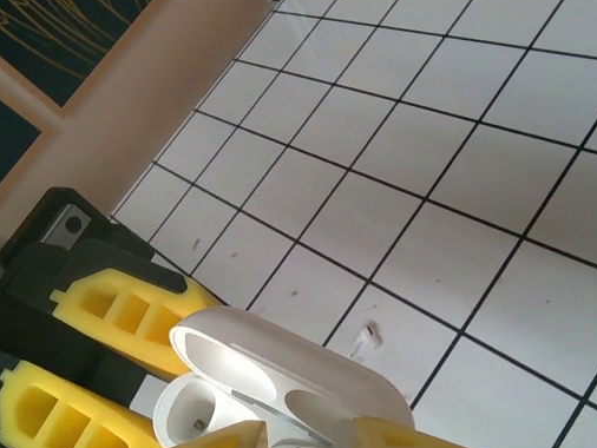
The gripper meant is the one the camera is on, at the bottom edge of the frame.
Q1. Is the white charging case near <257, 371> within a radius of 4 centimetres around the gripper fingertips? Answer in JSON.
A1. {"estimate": true}

